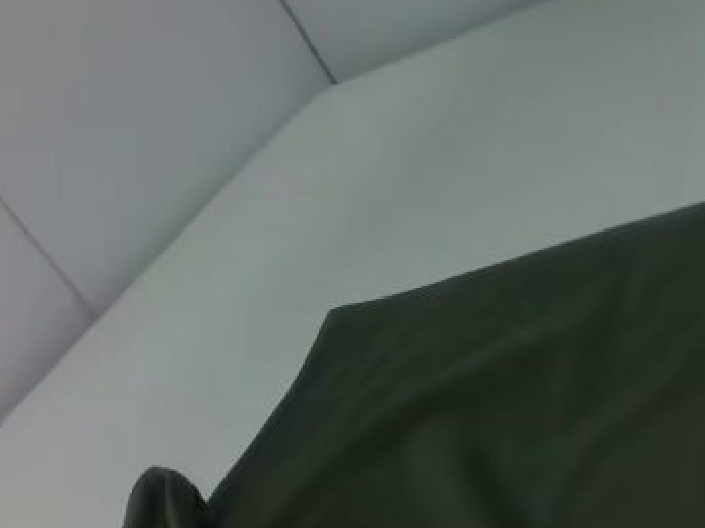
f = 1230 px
I need to know: is the point at (250,356) over 400 millimetres from the camera? Reply YES or NO. YES
Depth to the point at (143,181), please. approximately 1140 millimetres
Relative to the point at (435,191), how far back does the point at (232,100) sit? approximately 371 millimetres
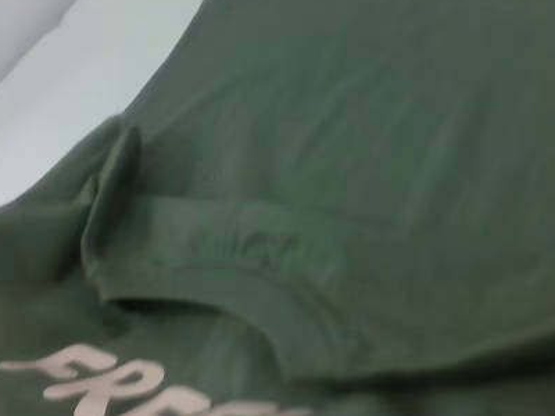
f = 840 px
I need to know: is the point at (257,10) over 1000 millimetres from the camera? Reply YES or NO. NO
Depth to the point at (149,248), please. approximately 479 millimetres
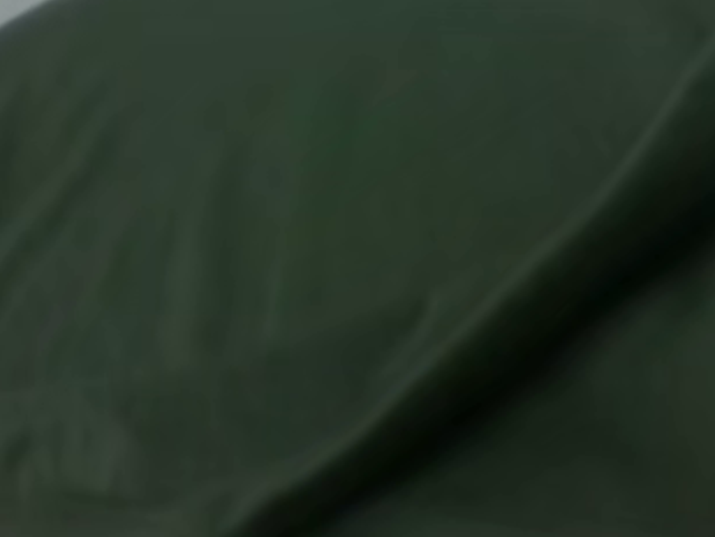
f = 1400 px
I need to know: is the point at (660,274) over 560 millimetres from the camera? Reply YES or NO. NO
Depth to the point at (697,98), please. approximately 315 millimetres
